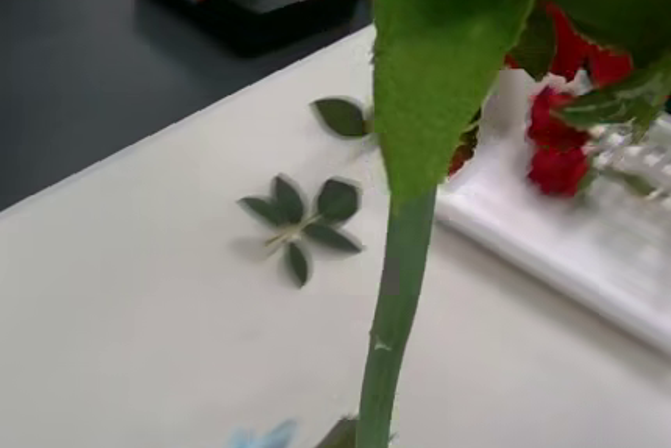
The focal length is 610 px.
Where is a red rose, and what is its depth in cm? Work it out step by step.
Pixel: (553, 172)
Edges: (528, 172), (587, 172)
Span in the image = 587 - 528 = 59 px
Actual span ~ 6.5 cm
Depth = focal length * actual span / span in the image = 610 * 6.5 / 59 = 67.2 cm
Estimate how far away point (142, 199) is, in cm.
53.8
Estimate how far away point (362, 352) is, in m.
0.49
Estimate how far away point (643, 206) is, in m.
0.76
